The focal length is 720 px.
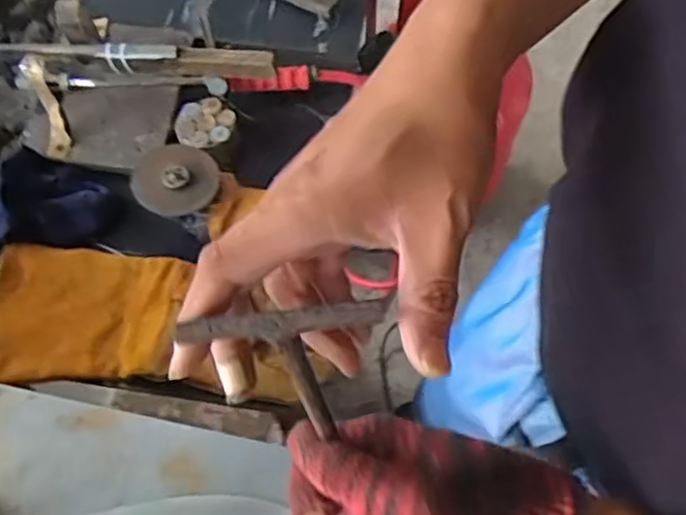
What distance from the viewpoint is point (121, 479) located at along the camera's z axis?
1.983ft

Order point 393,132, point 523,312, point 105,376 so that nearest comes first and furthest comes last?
point 393,132 → point 523,312 → point 105,376

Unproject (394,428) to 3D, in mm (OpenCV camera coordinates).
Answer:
(26, 87, 369)

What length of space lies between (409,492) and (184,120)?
66.5 centimetres

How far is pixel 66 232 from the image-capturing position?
855 mm

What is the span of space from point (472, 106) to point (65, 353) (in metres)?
0.66

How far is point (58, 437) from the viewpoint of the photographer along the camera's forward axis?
61.7 cm

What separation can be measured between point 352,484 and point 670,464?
14.3 cm

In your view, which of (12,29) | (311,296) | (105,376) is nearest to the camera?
(311,296)

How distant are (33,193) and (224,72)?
27.4 cm

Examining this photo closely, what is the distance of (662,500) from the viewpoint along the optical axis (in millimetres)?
343

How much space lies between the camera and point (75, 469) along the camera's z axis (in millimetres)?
608

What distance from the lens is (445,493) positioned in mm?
323

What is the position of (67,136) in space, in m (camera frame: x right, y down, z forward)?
(-0.344, -0.151, 0.900)

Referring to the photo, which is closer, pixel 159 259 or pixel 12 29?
pixel 159 259

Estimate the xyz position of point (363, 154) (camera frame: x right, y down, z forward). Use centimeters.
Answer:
(0.8, -3.9, 27.1)

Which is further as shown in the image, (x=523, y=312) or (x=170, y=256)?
(x=170, y=256)

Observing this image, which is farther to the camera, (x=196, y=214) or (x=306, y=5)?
(x=306, y=5)

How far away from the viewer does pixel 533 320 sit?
52.3cm

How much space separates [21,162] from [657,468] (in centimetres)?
79.7

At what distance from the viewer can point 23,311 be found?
81.9 centimetres

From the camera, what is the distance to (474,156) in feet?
0.93

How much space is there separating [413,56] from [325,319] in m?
0.11
